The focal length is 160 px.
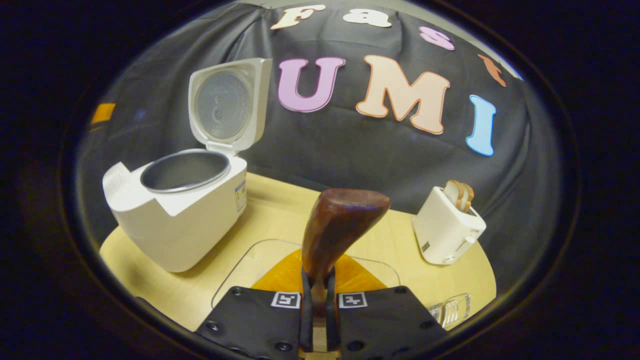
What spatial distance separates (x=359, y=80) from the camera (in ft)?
1.490

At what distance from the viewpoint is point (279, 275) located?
3.54 inches

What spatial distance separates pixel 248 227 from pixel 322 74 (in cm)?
63.9

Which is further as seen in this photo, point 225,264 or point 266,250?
point 266,250

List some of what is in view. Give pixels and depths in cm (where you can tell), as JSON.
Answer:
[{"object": "wooden spoon", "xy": [340, 225], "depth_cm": 6.6}, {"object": "clear wire rack", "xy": [450, 310]}]

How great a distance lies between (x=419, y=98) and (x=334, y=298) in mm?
662

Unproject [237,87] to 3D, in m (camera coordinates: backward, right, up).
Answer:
(-0.225, -0.160, 0.215)

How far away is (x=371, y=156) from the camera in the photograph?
56.2 centimetres

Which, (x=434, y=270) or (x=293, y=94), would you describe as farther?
(x=293, y=94)

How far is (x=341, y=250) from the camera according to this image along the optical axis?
0.075 meters

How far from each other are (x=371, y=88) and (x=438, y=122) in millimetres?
292

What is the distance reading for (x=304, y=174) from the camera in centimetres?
66.7

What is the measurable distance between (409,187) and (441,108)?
0.394 metres

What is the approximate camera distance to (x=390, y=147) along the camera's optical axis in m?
0.528

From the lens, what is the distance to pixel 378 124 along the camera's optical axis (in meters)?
0.508

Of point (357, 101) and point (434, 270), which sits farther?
point (357, 101)

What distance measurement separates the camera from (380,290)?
2.57 inches

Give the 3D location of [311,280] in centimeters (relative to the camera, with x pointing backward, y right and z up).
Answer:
(-9.0, -0.5, -7.4)
